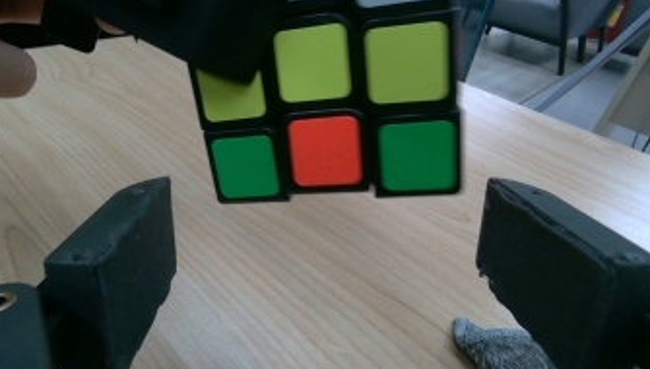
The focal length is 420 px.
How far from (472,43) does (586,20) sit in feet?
5.27

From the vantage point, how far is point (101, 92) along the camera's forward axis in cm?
35.1

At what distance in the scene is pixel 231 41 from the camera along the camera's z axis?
0.220 ft

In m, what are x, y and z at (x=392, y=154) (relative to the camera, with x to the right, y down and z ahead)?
(0.012, -0.005, 0.077)

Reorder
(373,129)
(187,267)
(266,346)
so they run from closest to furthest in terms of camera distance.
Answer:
(373,129)
(266,346)
(187,267)

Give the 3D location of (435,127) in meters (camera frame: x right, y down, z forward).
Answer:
(0.019, -0.010, 0.074)

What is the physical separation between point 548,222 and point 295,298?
0.14m

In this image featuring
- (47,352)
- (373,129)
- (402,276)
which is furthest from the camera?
(402,276)

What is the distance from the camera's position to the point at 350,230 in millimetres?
257

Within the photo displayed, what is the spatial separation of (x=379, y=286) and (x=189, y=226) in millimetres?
110

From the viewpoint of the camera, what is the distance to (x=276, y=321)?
195 mm

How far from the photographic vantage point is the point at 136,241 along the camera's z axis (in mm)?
83

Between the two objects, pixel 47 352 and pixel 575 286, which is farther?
pixel 575 286

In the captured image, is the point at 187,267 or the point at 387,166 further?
the point at 187,267

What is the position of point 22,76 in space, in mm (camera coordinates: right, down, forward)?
(-97, -35, 126)

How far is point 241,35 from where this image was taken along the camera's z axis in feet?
0.22

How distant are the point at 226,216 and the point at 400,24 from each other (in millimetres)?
199

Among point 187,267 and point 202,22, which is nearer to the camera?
point 202,22

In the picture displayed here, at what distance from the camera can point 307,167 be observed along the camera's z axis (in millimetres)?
80

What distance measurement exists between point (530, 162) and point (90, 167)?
1.124 feet

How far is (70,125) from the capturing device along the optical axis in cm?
30.0

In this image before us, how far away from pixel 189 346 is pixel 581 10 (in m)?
3.50

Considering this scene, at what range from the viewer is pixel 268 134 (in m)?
0.08
